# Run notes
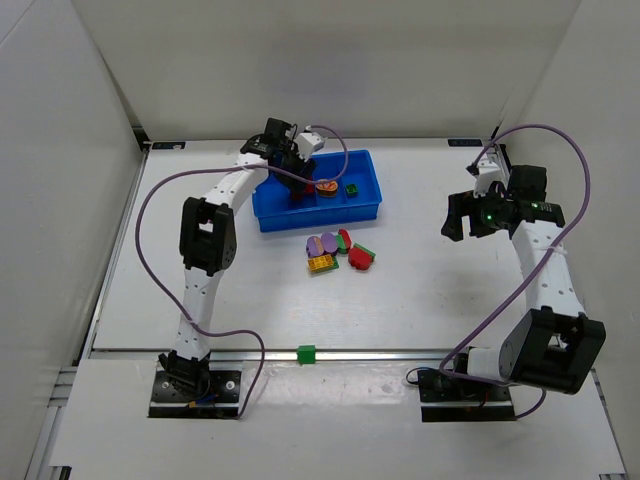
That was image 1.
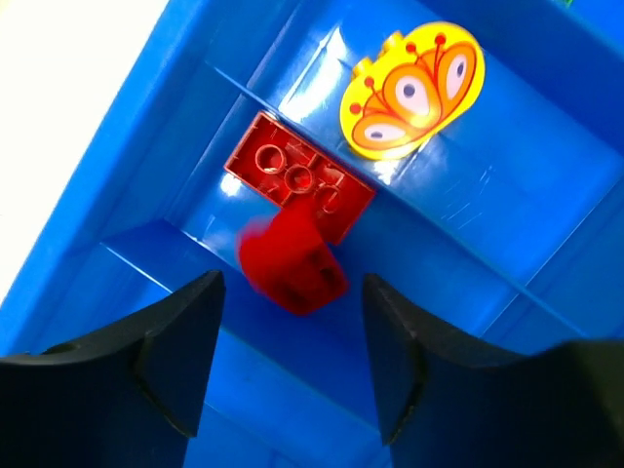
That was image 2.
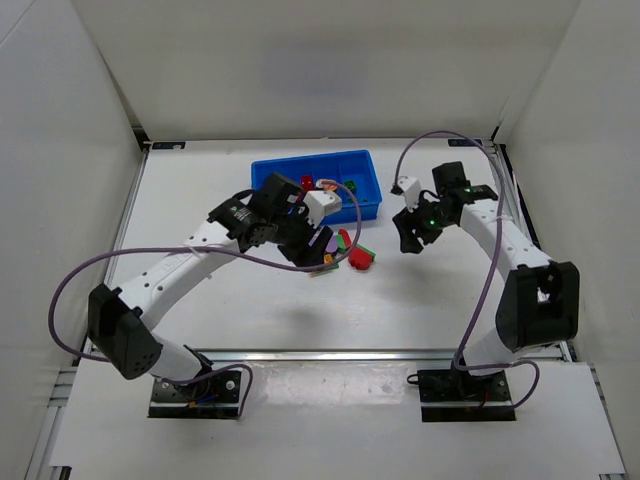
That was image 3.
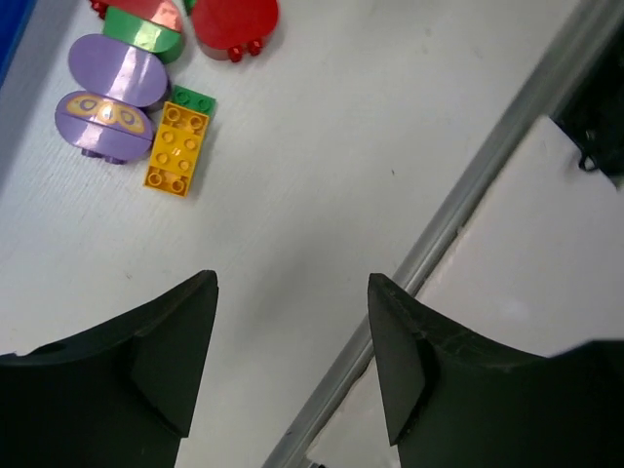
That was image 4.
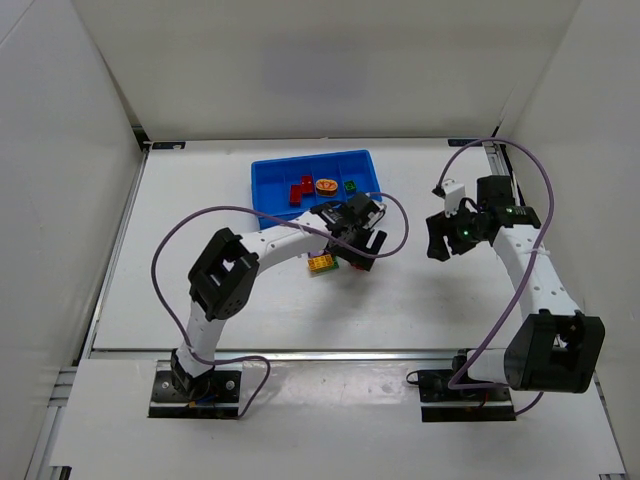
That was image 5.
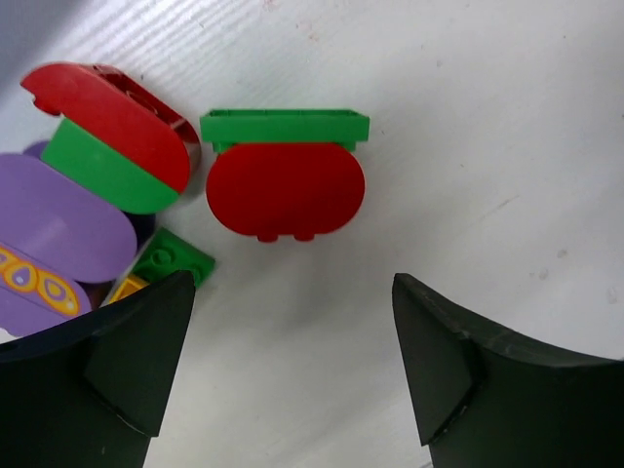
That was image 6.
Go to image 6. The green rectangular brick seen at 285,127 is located 5.8 centimeters from the end effector's fingertips.
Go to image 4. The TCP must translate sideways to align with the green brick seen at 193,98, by 8.1 centimeters to the left.
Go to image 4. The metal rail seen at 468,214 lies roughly 28.1 centimeters from the fingertips.
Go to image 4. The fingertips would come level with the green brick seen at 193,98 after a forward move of 18.5 centimeters.
